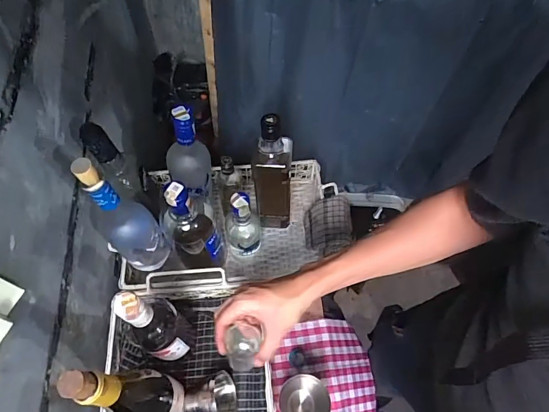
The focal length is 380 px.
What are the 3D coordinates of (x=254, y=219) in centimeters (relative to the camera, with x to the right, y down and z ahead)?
(-3.4, 2.3, 64.9)

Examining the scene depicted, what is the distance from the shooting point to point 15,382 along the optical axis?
0.382 meters

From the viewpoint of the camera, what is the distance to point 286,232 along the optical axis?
0.777 meters

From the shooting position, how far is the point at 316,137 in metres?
0.848

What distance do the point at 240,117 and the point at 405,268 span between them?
49.2cm

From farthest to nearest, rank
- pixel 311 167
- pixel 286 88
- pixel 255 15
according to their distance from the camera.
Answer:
pixel 311 167 → pixel 286 88 → pixel 255 15

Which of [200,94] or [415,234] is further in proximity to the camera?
[200,94]

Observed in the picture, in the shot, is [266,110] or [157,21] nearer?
[266,110]

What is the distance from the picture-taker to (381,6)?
0.589 m

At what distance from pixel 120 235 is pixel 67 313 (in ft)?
0.404

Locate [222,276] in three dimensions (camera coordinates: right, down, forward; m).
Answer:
(-0.089, 0.120, 0.642)

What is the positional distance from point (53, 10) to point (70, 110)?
14.3 cm

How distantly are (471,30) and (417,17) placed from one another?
0.096 meters

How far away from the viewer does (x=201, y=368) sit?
0.649 m

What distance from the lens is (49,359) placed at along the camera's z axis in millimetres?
445

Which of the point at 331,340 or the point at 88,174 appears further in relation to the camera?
the point at 331,340

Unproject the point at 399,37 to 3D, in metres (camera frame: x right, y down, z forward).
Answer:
(0.199, -0.269, 0.617)

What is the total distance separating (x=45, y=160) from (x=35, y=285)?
6.30 inches

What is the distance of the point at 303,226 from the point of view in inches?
30.63

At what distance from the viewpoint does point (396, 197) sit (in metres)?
0.985

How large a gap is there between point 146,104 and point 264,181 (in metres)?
0.730

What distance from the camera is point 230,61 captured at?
0.725 m

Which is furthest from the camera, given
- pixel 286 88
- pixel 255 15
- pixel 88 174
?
pixel 286 88
